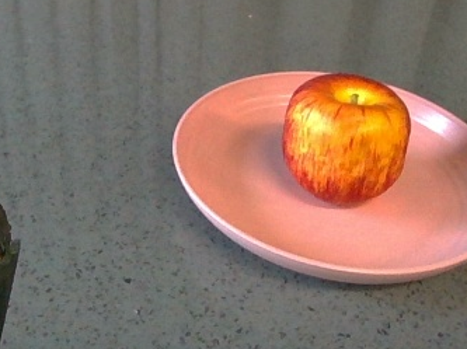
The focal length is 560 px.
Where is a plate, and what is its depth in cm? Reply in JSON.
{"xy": [414, 231], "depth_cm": 30.7}
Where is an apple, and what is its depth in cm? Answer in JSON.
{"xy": [345, 135], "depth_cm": 29.0}
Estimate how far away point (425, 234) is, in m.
0.304
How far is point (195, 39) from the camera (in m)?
0.542
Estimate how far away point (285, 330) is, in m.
0.255
